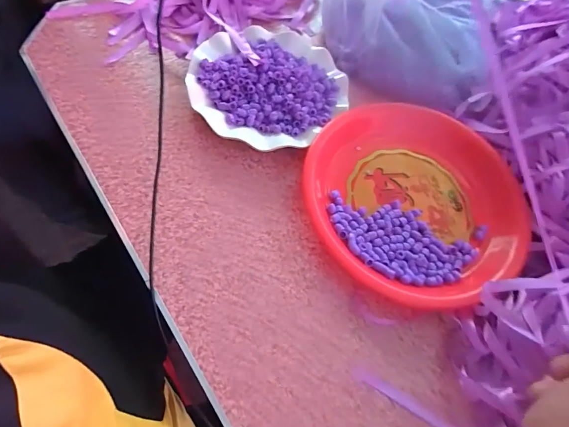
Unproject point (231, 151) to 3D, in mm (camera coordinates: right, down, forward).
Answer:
(-58, -67, 394)

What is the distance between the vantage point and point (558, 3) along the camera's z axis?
534 millimetres

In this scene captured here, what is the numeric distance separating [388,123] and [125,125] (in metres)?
0.29

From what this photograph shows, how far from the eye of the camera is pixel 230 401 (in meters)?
0.28

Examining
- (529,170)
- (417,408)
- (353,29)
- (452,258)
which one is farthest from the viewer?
(353,29)

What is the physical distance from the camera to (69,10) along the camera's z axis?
0.46 meters

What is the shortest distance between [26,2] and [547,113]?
687mm

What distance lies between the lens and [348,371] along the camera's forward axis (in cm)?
30.6

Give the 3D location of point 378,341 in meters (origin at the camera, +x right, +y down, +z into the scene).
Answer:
(0.083, 0.115, 0.323)

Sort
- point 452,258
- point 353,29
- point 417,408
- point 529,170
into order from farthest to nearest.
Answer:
point 353,29 → point 529,170 → point 452,258 → point 417,408

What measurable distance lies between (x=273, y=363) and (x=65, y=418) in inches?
6.17

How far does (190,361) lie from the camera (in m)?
0.29

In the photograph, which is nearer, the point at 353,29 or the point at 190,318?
the point at 190,318

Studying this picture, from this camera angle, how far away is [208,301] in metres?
0.31

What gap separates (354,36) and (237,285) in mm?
340

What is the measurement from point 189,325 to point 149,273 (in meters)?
0.06

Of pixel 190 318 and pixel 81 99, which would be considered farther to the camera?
pixel 81 99

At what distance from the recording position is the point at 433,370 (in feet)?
1.05

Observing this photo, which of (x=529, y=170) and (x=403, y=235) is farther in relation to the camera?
(x=529, y=170)

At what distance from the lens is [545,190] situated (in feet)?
1.25

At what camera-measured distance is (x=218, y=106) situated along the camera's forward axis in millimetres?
403

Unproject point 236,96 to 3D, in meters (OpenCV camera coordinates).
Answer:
(-0.055, -0.130, 0.407)

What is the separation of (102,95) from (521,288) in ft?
1.53
